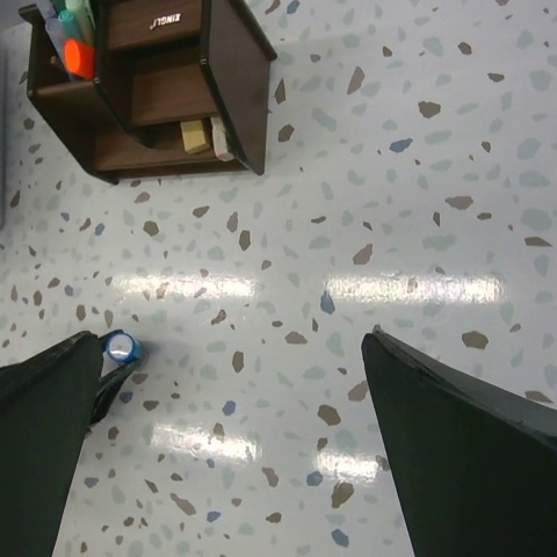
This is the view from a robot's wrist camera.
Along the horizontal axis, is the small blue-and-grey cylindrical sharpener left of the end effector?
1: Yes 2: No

1

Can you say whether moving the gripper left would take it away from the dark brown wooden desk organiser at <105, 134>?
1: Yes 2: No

2

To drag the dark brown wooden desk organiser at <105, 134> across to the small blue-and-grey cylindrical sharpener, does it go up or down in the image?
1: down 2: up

1

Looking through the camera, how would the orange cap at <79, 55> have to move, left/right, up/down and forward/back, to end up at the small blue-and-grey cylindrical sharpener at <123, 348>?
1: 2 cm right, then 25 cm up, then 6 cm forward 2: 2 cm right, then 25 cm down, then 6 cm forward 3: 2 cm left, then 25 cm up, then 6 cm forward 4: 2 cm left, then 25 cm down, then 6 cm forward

2

